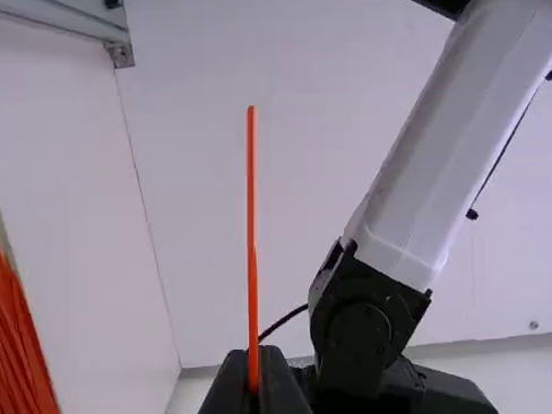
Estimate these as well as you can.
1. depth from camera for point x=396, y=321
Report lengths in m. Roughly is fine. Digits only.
0.26
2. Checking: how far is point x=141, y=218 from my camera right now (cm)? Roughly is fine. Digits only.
80
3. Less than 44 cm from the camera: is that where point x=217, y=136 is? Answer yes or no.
no
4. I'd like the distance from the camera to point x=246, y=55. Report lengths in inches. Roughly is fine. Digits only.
30
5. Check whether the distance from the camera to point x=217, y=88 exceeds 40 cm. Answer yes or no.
yes
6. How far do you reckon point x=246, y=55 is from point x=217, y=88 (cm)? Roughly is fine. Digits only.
7
